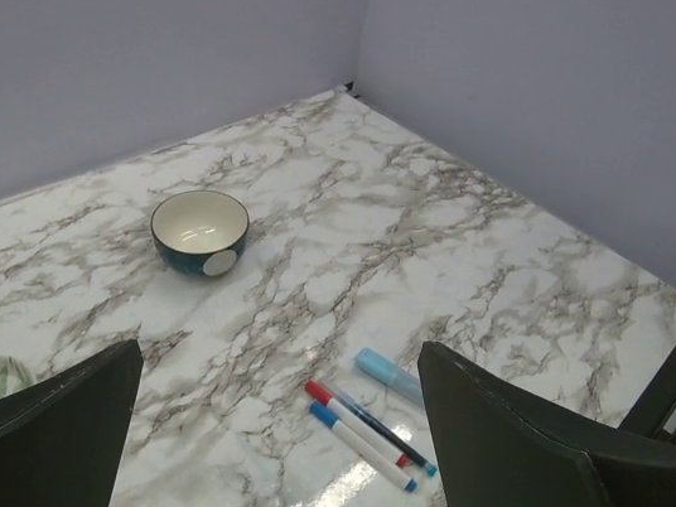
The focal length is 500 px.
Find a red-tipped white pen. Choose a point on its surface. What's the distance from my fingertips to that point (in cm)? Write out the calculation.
Where the fingertips would meet: pixel (279, 354), depth ≈ 14.9 cm
Red-tipped white pen: pixel (315, 390), depth ≈ 50.4 cm
Forward = object depth - fingertip depth = 50.4 - 14.9 = 35.5 cm
Right of the fingertips ≈ 2.1 cm
Down from the fingertips ≈ 8.1 cm
Total distance = √(forward² + right² + down²) = √(35.5² + 2.1² + 8.1²) = 36.5 cm
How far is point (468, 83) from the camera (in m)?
0.82
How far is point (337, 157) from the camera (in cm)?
80.5
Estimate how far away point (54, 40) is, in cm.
59.1
